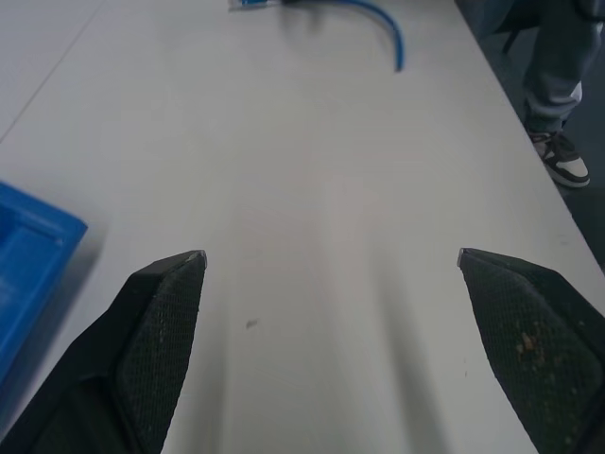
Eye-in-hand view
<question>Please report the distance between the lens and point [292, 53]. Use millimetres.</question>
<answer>317</answer>
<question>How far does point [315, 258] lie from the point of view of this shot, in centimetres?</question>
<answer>19.9</answer>
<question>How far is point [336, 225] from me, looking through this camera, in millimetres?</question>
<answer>209</answer>
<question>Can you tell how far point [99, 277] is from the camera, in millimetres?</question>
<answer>210</answer>
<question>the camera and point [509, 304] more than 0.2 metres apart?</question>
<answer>no</answer>
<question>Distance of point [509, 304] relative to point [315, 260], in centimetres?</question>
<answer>12.5</answer>
